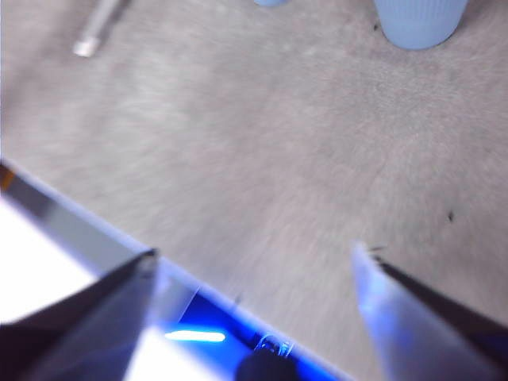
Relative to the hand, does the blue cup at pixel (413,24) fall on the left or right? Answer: Right, as far as I can tell.
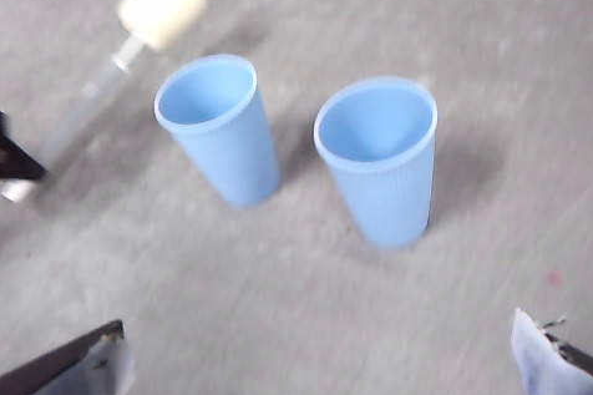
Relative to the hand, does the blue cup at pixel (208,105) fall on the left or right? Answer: Left, as far as I can tell.
